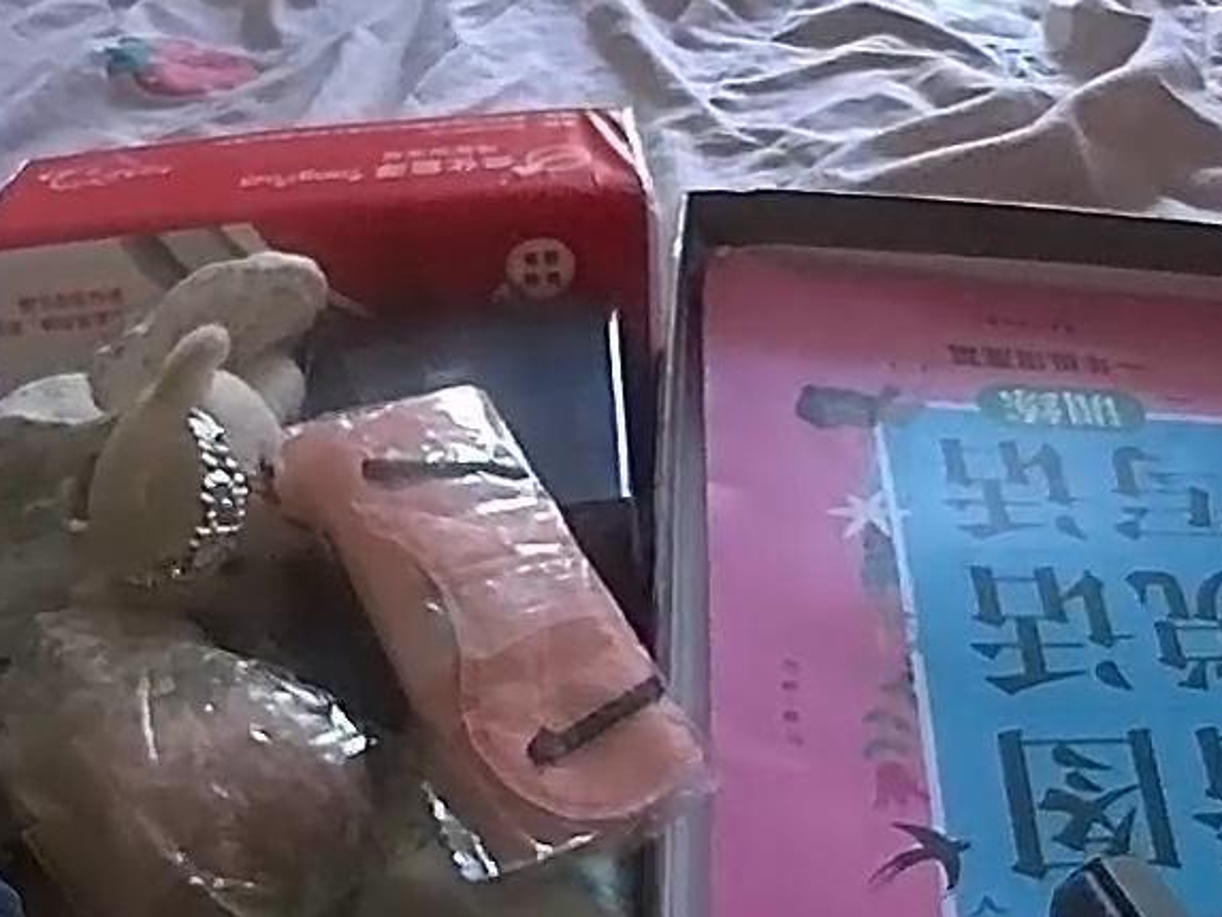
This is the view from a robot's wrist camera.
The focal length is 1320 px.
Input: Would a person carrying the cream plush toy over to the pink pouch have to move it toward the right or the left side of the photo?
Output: right
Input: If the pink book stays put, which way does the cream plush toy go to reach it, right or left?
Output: right
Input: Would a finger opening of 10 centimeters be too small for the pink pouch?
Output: no
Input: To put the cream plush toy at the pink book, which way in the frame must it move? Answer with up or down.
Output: down
